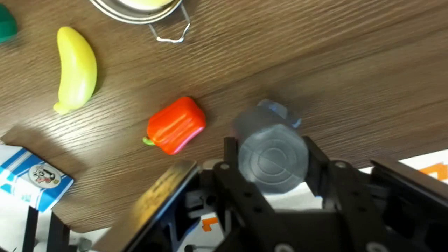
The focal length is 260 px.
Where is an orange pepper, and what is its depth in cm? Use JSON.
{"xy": [176, 125], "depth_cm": 25.5}
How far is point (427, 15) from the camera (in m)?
0.226
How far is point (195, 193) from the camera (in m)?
0.114
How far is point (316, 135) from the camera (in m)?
0.290
